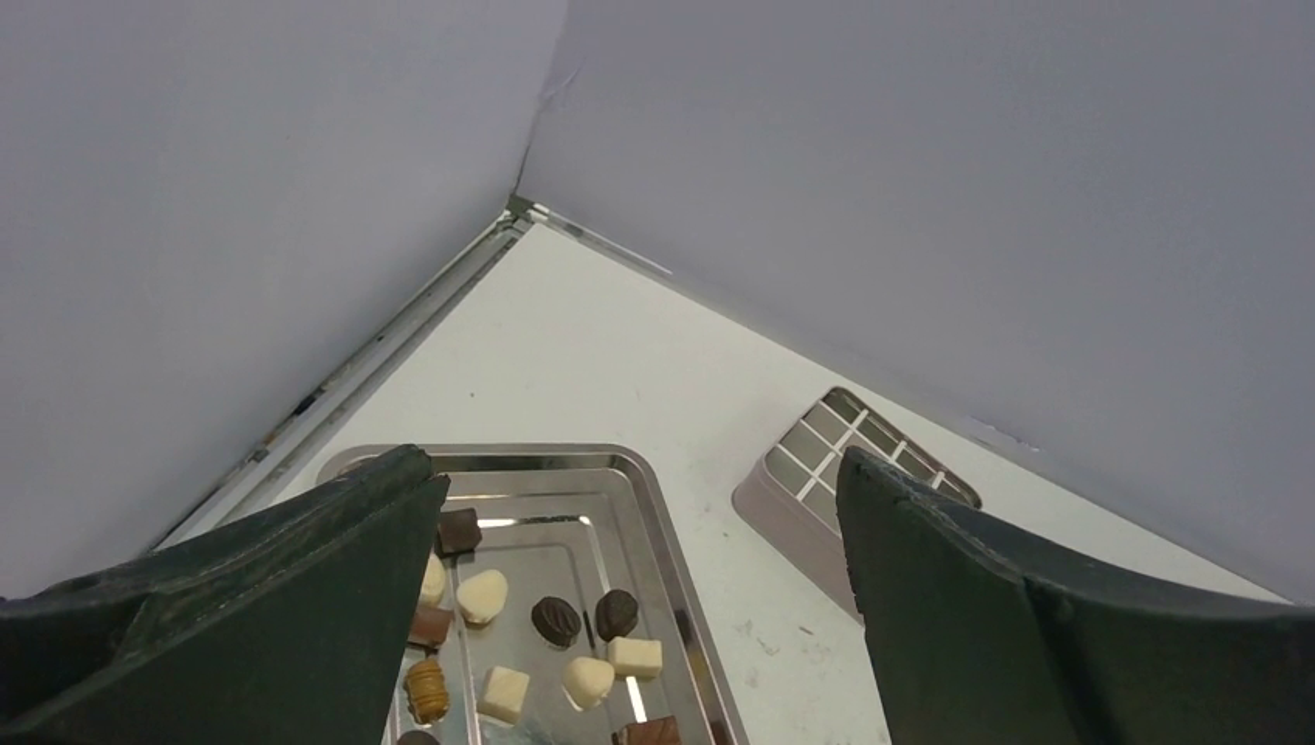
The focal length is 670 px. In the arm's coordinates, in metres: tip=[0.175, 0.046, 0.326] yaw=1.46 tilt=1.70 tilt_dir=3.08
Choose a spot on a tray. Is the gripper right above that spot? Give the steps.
Tray: pixel (568, 503)
Going straight down, the gripper lands: below the picture
Gap right in the picture ~ 0.057 m
Gap up in the picture ~ 0.223 m
Picture right, in the arm's axes = (cos(yaw), sin(yaw)) = (cos(1.46), sin(1.46)) = (0.111, 0.994)
Picture up, in the arm's axes = (-sin(yaw), cos(yaw)) = (-0.994, 0.111)
Move = gap right * picture right + gap up * picture up = 0.057 * (0.111, 0.994) + 0.223 * (-0.994, 0.111) = (-0.215, 0.081) m
New position = tip + move = (0.175, 0.046) + (-0.215, 0.081) = (-0.040, 0.127) m
Length of the move = sqrt((-0.215)**2 + 0.081**2) = 0.230 m
Lined up (within 0.02 m)? 0.230 >= 0.02, so no
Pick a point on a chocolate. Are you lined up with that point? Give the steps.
Chocolate: pixel (554, 620)
Going straight down, the gripper lands: below the picture
Gap right in the picture ~ 0.053 m
Gap up in the picture ~ 0.118 m
Picture right, in the arm's axes = (cos(yaw), sin(yaw)) = (cos(1.46), sin(1.46)) = (0.111, 0.994)
Picture up, in the arm's axes = (-sin(yaw), cos(yaw)) = (-0.994, 0.111)
Move = gap right * picture right + gap up * picture up = 0.053 * (0.111, 0.994) + 0.118 * (-0.994, 0.111) = (-0.111, 0.066) m
New position = tip + move = (0.175, 0.046) + (-0.111, 0.066) = (0.064, 0.112) m
Length of the move = sqrt((-0.111)**2 + 0.066**2) = 0.129 m
Lined up (within 0.02 m)? 0.129 >= 0.02, so no
